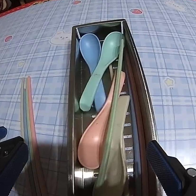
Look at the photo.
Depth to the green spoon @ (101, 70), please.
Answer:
20.4 centimetres
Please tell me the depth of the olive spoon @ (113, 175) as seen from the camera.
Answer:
14.8 centimetres
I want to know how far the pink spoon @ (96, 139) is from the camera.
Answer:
17.4 centimetres
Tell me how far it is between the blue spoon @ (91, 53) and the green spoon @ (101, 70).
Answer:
5.2 centimetres
